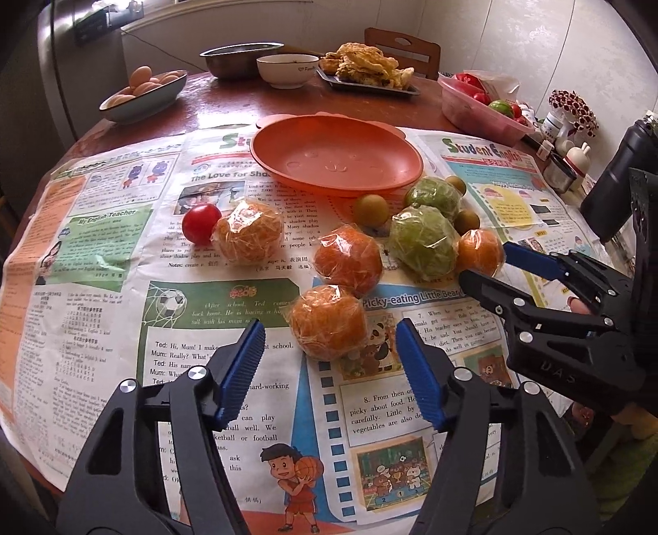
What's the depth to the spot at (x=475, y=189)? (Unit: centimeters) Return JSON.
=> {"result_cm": 24.8}
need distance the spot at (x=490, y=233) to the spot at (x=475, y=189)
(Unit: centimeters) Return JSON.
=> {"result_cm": 12.7}
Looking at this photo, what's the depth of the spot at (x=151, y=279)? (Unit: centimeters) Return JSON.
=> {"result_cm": 14.3}
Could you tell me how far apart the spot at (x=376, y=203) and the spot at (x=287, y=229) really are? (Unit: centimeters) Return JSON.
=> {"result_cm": 6.6}
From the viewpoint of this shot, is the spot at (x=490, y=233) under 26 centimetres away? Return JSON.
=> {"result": true}
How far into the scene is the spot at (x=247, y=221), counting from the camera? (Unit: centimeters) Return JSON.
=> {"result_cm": 13.9}
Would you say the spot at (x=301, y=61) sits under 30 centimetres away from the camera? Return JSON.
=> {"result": false}
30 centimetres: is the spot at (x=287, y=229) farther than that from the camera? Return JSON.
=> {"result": false}
